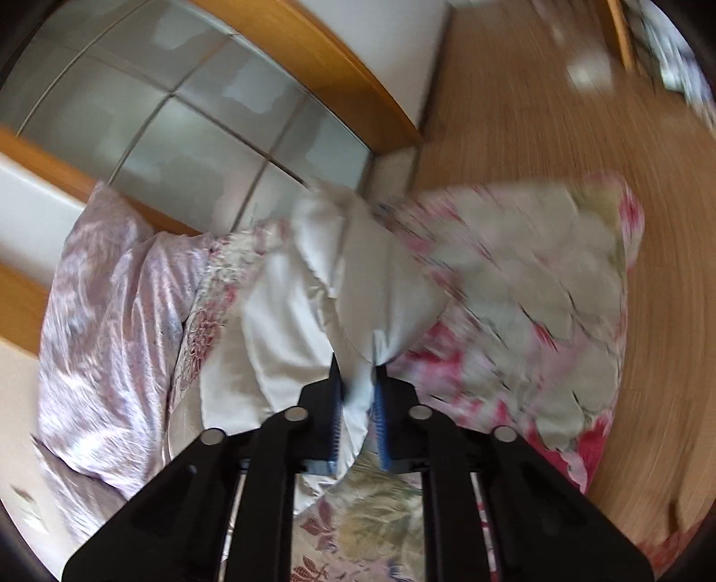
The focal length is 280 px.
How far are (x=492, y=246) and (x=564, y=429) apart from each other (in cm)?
9.8

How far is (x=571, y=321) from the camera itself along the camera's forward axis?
3.73 inches

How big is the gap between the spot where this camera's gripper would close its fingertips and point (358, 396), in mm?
28

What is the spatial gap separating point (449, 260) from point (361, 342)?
7.2cm

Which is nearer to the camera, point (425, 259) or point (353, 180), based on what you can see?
point (425, 259)

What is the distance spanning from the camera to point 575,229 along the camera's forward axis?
104 millimetres

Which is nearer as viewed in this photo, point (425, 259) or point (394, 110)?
point (425, 259)

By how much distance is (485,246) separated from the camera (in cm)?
13.4

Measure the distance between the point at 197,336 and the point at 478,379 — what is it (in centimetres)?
35.3

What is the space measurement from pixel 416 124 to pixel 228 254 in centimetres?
133.1

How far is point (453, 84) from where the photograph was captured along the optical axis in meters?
1.31

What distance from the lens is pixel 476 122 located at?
111.9 cm

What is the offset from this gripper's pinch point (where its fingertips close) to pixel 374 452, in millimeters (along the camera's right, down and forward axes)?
(8, 50, 0)

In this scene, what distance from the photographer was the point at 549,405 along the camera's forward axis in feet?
0.29

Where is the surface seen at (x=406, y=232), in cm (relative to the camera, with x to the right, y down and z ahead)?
(3.1, -3.8, 17.1)

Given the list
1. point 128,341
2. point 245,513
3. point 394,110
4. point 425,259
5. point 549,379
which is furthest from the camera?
point 394,110

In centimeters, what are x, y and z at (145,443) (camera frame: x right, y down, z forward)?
(-37.9, 27.3, 32.6)

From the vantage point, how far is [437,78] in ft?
4.59

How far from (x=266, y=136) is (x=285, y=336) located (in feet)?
3.61

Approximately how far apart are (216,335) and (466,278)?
0.921 feet

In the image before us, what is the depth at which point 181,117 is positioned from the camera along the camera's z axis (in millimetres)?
682

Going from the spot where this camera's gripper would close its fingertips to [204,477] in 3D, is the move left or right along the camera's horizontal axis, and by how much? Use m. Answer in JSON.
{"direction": "left", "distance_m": 0.038}

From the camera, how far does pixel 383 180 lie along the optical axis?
1.35m

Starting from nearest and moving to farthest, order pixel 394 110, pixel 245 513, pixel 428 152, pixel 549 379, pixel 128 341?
pixel 245 513
pixel 549 379
pixel 128 341
pixel 394 110
pixel 428 152

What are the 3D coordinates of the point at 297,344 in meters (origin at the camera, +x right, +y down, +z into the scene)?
(-0.032, 0.029, 0.144)

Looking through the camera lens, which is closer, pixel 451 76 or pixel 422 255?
pixel 422 255

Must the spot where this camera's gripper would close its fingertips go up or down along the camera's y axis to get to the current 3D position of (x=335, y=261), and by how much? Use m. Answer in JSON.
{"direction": "up", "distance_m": 0.050}
